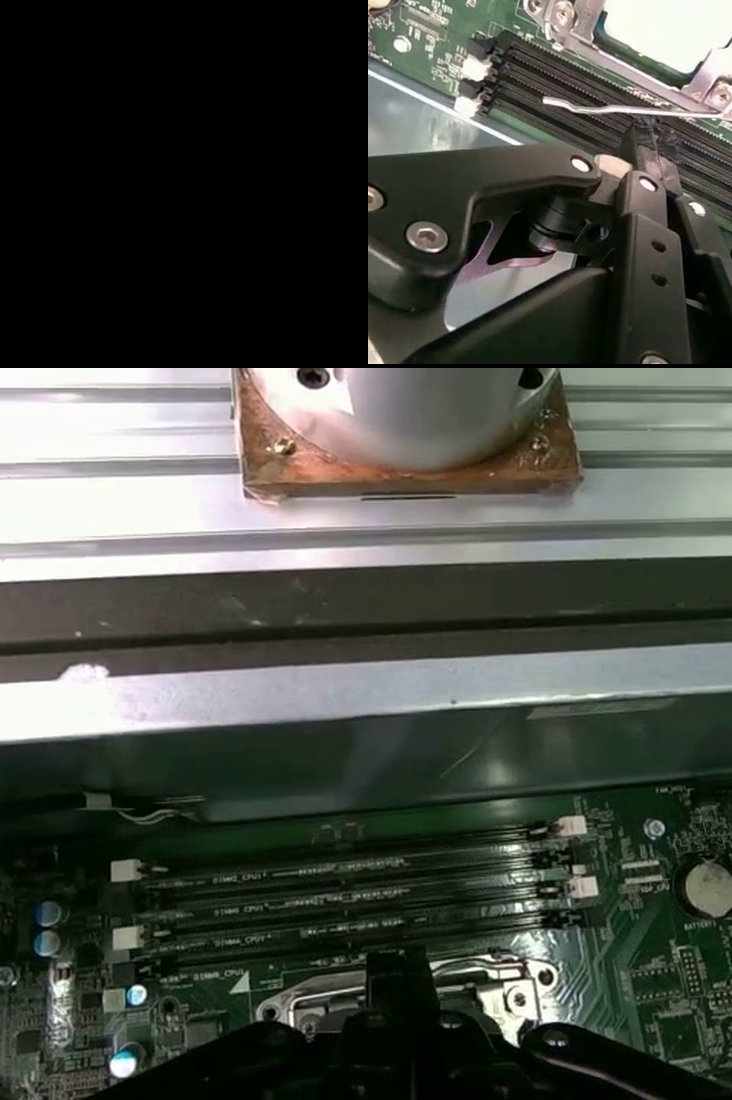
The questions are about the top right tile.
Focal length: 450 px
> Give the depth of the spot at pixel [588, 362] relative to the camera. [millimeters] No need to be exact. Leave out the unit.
67
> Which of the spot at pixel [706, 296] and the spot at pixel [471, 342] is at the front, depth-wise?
spot at pixel [471, 342]
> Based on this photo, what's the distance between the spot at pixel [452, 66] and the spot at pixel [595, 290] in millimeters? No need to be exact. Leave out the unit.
160
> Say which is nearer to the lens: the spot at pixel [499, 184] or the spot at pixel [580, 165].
spot at pixel [499, 184]
